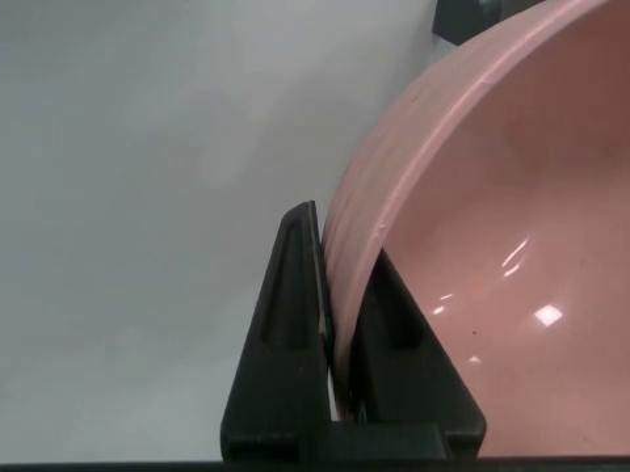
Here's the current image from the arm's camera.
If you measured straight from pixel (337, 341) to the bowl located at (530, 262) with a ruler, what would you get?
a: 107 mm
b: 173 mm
a
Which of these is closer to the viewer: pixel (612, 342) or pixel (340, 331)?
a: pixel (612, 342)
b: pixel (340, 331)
b
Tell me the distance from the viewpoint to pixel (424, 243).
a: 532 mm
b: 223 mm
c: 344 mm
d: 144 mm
d
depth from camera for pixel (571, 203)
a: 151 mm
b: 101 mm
a
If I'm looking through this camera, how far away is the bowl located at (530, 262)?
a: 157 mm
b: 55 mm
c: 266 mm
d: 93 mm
a
